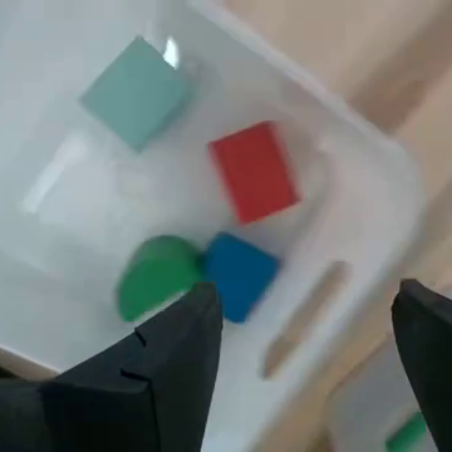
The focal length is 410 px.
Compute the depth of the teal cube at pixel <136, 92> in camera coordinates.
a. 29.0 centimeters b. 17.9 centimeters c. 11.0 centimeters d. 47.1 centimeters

b

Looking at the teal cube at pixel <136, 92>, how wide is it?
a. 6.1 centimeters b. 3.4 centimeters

b

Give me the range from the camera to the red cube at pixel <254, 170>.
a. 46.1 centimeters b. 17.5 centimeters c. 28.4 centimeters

b

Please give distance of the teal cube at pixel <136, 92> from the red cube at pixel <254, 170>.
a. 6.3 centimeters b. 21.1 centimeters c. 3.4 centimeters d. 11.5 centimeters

a

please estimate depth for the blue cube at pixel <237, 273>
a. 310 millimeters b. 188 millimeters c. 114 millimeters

b

